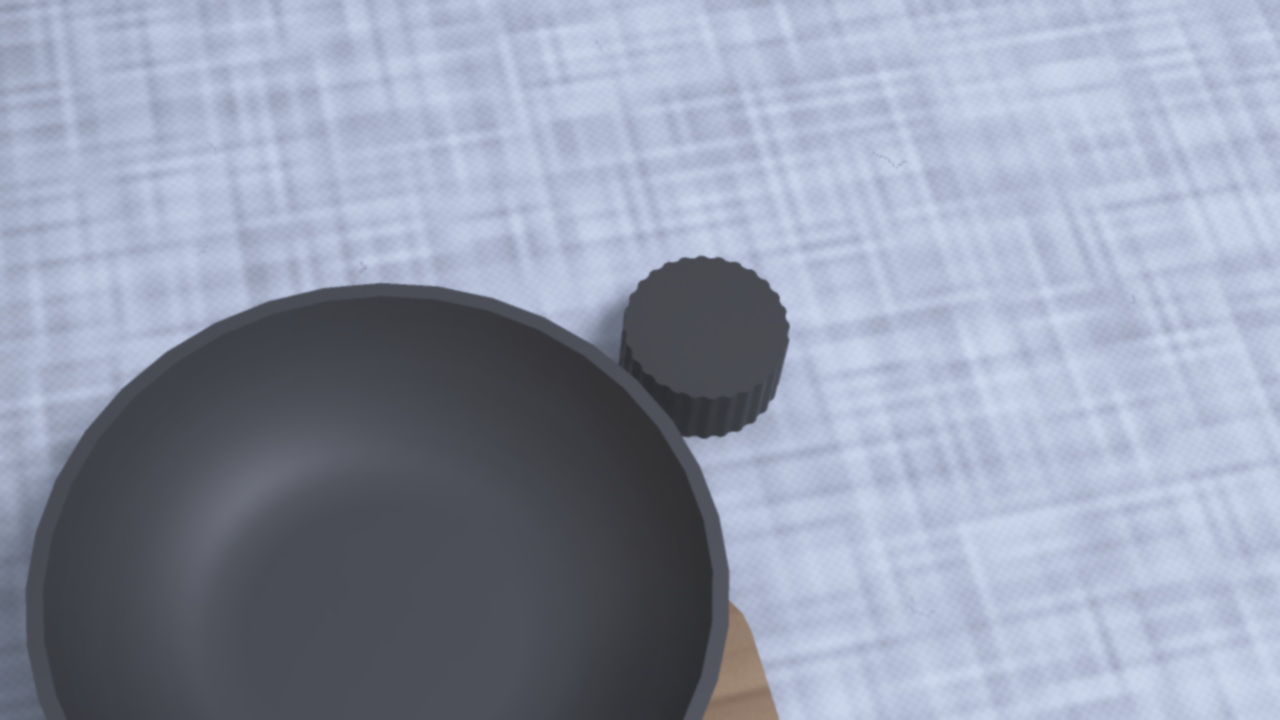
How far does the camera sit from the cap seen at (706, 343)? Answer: Around 447 millimeters.
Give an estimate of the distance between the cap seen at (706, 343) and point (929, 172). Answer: Around 77 millimeters.
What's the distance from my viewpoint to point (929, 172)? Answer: Around 492 millimeters.
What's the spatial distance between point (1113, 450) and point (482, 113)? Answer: Around 152 millimeters.
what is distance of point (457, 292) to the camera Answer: Around 435 millimeters.
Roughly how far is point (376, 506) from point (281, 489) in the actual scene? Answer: Around 18 millimeters.
